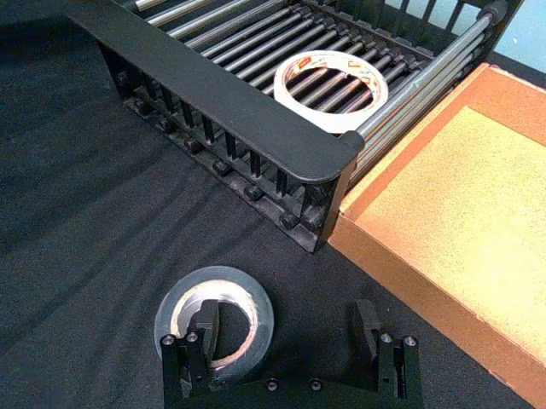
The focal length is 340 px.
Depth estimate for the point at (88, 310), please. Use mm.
192 millimetres.
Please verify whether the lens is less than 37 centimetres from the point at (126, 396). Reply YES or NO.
YES.
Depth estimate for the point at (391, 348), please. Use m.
0.149 metres.
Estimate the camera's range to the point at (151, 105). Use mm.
271 millimetres.
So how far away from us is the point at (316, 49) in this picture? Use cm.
33.1 centimetres.
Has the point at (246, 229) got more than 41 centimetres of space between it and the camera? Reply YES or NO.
NO.
